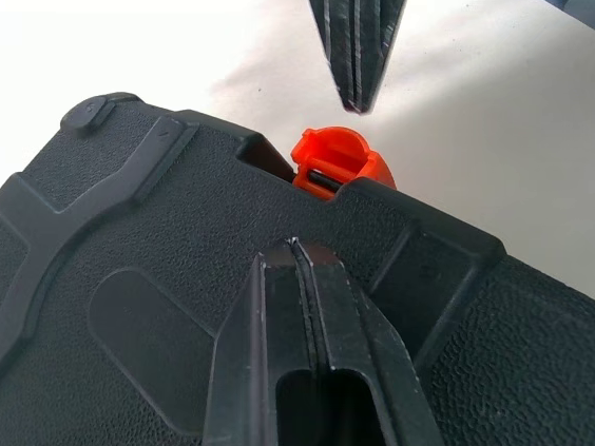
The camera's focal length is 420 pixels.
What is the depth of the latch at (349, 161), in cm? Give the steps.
Real size: about 2.4 cm
Edge pixels: (297, 166), (382, 158)
Apparent size = sqrt((382 - 297)^2 + (166 - 158)^2) = 85 px
Distance from the camera = focal length * real size / apparent size = 420 * 2.4 / 85 = 11.9 cm
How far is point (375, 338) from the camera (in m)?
0.067
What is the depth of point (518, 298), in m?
0.083
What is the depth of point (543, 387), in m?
0.077
